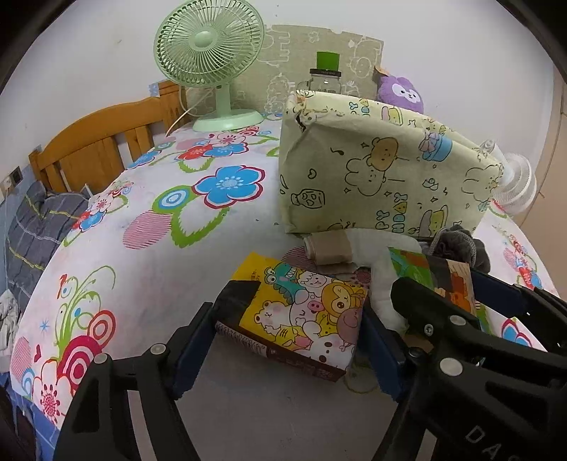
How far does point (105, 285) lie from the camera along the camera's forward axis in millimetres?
132

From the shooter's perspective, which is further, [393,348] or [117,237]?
[117,237]

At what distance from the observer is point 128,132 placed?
493 mm

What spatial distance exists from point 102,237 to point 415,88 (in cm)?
81.5

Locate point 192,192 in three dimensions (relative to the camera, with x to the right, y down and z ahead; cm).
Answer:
(-10.4, -6.2, 22.4)

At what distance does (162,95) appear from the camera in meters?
0.426

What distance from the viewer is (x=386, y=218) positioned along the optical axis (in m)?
0.156

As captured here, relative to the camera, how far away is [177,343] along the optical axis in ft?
0.240

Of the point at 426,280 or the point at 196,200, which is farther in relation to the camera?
the point at 196,200

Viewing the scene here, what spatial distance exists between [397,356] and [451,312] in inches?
1.11

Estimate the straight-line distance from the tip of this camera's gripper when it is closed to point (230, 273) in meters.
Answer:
0.046

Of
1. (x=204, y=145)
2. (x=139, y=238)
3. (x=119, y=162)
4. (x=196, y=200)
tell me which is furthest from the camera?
(x=119, y=162)

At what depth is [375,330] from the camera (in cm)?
8.4

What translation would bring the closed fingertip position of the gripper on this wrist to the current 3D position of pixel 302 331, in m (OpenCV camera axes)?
(0.008, 0.003, -0.036)

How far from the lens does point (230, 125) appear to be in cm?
40.3

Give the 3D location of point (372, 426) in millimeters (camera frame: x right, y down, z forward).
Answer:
(45, 93, 78)

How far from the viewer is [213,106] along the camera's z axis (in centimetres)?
50.0

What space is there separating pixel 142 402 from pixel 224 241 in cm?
13.9

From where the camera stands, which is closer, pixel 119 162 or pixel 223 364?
pixel 223 364

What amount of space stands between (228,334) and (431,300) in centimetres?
9.8

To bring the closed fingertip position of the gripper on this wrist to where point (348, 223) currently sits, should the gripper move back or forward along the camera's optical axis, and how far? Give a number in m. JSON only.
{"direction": "forward", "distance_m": 0.030}

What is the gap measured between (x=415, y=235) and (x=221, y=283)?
162 mm

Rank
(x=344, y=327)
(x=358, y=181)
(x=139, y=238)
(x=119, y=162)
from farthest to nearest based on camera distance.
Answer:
1. (x=119, y=162)
2. (x=139, y=238)
3. (x=358, y=181)
4. (x=344, y=327)

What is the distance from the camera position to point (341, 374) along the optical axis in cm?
8.4

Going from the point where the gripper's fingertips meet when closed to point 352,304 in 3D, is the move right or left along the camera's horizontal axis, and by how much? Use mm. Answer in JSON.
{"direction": "right", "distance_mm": 34}

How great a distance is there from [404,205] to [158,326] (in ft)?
0.631

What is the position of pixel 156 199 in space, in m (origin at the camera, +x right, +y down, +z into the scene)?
(-0.149, -0.055, 0.215)
